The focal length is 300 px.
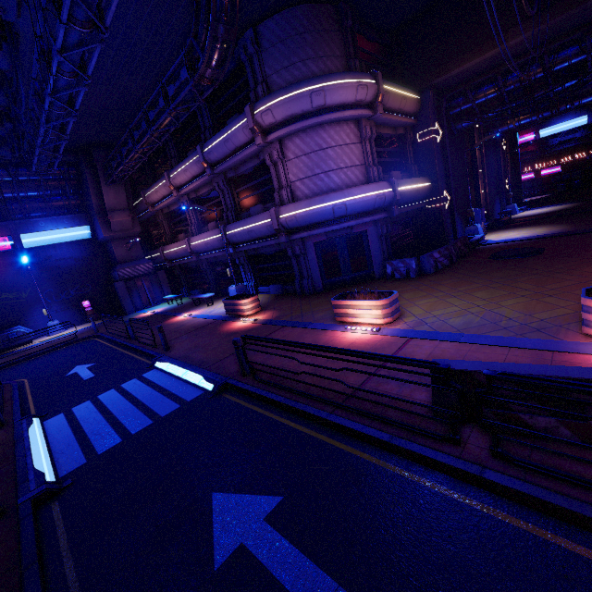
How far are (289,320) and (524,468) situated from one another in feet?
29.4

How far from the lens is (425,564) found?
3074 mm

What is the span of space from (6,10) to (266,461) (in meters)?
14.2

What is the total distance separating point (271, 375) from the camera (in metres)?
7.67

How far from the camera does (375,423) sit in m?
5.02

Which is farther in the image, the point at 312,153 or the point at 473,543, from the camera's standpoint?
the point at 312,153

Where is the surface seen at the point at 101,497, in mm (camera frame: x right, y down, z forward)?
(-3369, 3481, 5121)

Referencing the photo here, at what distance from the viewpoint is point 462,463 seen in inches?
153

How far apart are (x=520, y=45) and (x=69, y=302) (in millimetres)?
33834

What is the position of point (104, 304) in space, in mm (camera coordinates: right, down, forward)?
(-17121, 788, 26531)

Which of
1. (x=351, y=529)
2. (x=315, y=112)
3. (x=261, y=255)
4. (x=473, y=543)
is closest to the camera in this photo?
(x=473, y=543)

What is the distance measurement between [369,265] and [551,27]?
12873 millimetres

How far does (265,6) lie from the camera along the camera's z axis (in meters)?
12.5

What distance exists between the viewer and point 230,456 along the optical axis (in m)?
5.35

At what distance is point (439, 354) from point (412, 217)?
13.9 meters

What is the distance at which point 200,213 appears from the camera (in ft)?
70.8

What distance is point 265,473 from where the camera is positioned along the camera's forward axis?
15.7 ft

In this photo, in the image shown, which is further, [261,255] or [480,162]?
[480,162]

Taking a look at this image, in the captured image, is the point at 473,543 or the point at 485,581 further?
the point at 473,543

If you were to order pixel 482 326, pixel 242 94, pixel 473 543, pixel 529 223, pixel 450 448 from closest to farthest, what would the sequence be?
pixel 473 543, pixel 450 448, pixel 482 326, pixel 242 94, pixel 529 223

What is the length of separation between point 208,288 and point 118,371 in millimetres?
12166

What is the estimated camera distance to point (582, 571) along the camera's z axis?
2742 millimetres

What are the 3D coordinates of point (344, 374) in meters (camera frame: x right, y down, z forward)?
(1.12, 1.81, 6.84)
